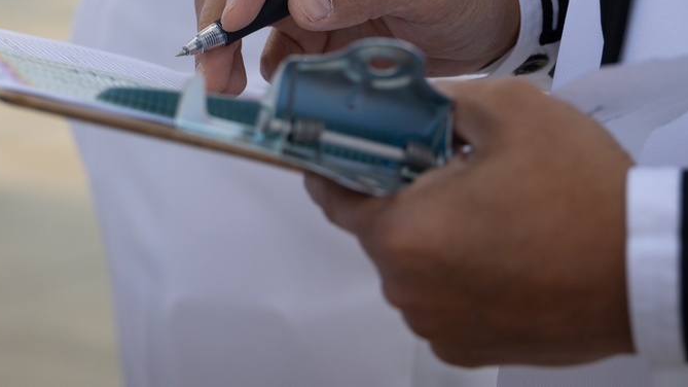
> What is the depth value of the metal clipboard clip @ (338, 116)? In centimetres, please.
I'd say 61 centimetres.
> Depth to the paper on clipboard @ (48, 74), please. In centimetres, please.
The depth is 64 centimetres.
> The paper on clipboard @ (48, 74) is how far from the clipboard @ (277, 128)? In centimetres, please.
Straight line: 9 centimetres.
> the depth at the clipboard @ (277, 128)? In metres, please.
Roughly 0.61 metres from the viewpoint.
